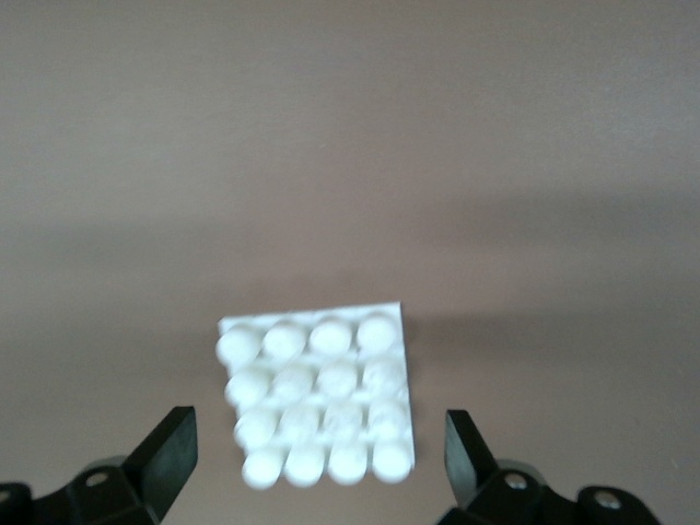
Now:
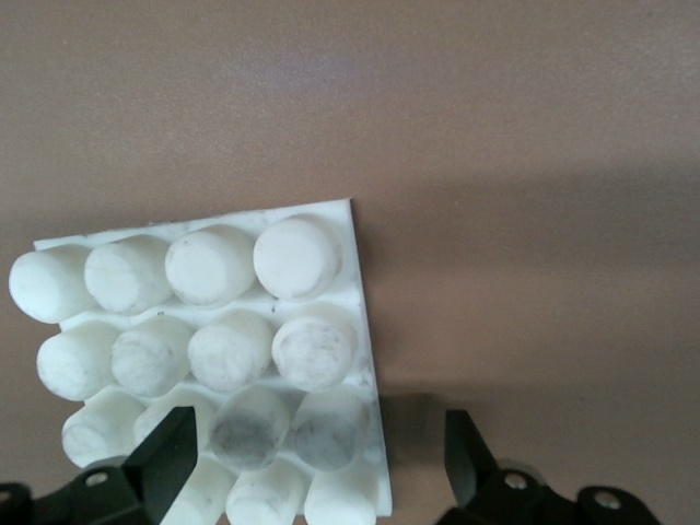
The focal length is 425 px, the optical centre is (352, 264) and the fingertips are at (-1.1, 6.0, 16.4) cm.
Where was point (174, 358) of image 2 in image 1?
[308, 383]
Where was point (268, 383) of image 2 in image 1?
[358, 396]
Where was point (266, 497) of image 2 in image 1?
[354, 454]
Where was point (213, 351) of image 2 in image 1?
[333, 381]
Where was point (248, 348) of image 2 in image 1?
[350, 378]
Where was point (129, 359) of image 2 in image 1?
[288, 384]
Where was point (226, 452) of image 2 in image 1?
[336, 431]
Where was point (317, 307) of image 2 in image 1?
[384, 357]
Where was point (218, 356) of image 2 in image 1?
[335, 383]
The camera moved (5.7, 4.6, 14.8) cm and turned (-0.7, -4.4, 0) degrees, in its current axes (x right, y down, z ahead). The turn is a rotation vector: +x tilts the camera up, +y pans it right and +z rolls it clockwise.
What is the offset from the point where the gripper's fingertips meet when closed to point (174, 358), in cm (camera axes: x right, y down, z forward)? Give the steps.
In image 1: (308, 383)
Lens distortion: small
Corrected for the turn = (308, 383) rotated by (0.7, 4.4, 0) degrees = (341, 377)
Disparity in x = 341 - 174 = 167 px
Pixels from centre = 341 - 352 = -11 px
Depth = (focal length · move right - pixels from centre · move ahead) / disparity = (425 · 5.7 - (-11) · 14.8) / 167 = (2422.5 - (-162.8)) / 167 = 2585.3 / 167 = 15.5 cm
Right of the camera = (x - centre x) · depth / focal length = (174 - 352) · 15.5 / 425 = -6.5 cm
Down from the camera = (y - centre y) · depth / focal length = (358 - 264) · 15.5 / 425 = 3.4 cm
From the fingertips = (right, down, depth) - fingertips = (-6.5, 3.4, 15.5) - (-1.1, 6.0, 16.4) = (-5.4, -2.6, -0.9) cm
Between the fingers? no
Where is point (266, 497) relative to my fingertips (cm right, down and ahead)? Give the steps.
In image 1: (354, 454)
Lens distortion: small
Corrected for the turn = (354, 454) rotated by (0.7, 4.4, 0) degrees = (387, 448)
Disparity in x = 387 - 266 = 121 px
Pixels from centre = 387 - 352 = 35 px
Depth = (focal length · move right - pixels from centre · move ahead) / disparity = (425 · 5.7 - 35 · 14.8) / 121 = (2422.5 - 518) / 121 = 1904.5 / 121 = 15.7 cm
Right of the camera = (x - centre x) · depth / focal length = (266 - 352) · 15.7 / 425 = -3.2 cm
Down from the camera = (y - centre y) · depth / focal length = (497 - 264) · 15.7 / 425 = 8.6 cm
From the fingertips = (right, down, depth) - fingertips = (-3.2, 8.6, 15.7) - (-1.1, 6.0, 16.4) = (-2.1, 2.6, -0.7) cm
Between the fingers? no
